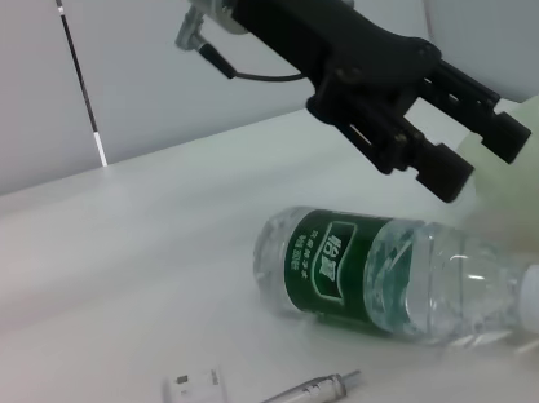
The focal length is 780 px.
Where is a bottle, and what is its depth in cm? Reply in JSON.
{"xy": [422, 280], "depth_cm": 39.2}
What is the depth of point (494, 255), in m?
0.396
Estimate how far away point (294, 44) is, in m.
0.373
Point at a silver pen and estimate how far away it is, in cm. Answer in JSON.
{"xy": [313, 395], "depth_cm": 37.1}
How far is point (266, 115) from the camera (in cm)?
90.3
